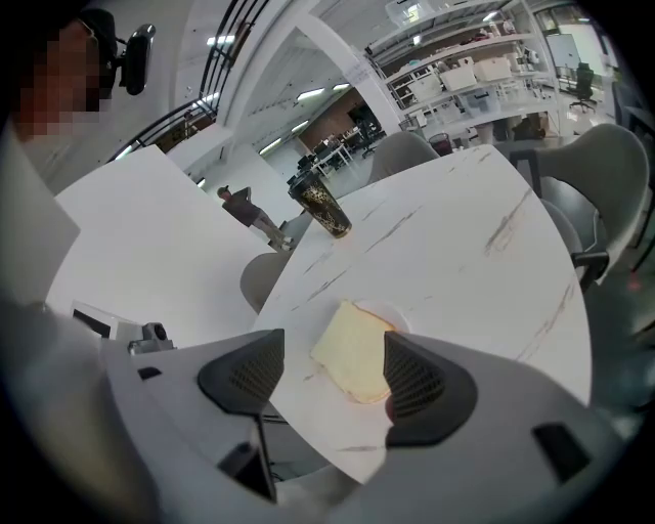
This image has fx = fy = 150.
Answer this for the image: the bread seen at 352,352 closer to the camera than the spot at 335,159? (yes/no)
Yes.
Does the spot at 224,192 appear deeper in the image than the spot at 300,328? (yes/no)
Yes.
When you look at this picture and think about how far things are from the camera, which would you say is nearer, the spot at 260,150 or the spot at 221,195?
The spot at 221,195.
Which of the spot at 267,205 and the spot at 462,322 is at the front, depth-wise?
The spot at 462,322.
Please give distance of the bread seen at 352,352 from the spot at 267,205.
About 4.32 metres.
